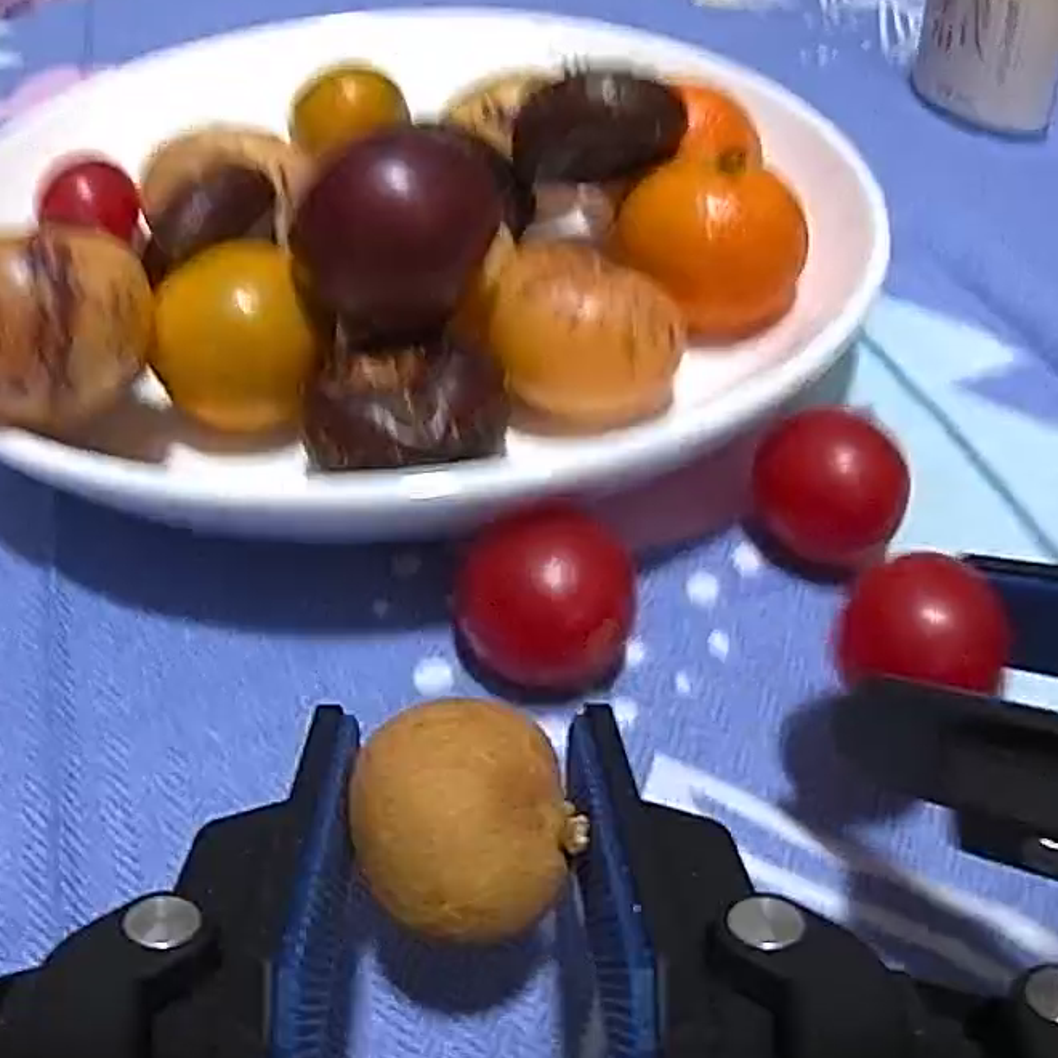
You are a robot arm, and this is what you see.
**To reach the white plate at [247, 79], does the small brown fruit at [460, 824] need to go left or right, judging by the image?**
left

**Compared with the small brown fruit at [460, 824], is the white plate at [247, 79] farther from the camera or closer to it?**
farther

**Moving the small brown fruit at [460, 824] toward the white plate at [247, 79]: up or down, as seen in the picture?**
up

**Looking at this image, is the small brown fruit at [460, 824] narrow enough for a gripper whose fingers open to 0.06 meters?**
Yes.

